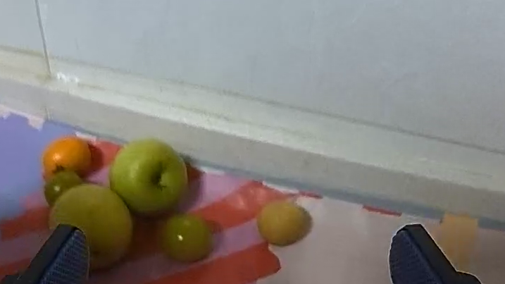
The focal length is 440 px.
Tap the small yellow fruit near <282, 223> on its side farthest from the small green fruit near <184, 239>. Does it scoot right or left as the camera sees it?
left

If columns are counted from the image's right edge, is the small green fruit near <184, 239>'s column number minus the small yellow fruit near <282, 223>'s negative or positive?
positive

